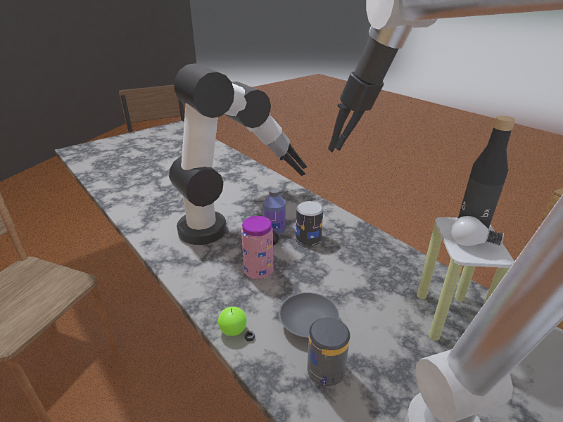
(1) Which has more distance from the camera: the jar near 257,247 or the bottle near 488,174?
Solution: the jar
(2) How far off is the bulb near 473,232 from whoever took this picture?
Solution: 28.0 inches
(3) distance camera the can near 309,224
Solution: 41.6 inches
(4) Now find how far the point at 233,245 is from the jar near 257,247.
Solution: 7.7 inches
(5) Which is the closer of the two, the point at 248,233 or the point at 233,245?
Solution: the point at 248,233
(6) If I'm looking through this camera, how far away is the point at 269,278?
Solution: 38.9 inches
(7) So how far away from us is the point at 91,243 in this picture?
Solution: 101.8 inches
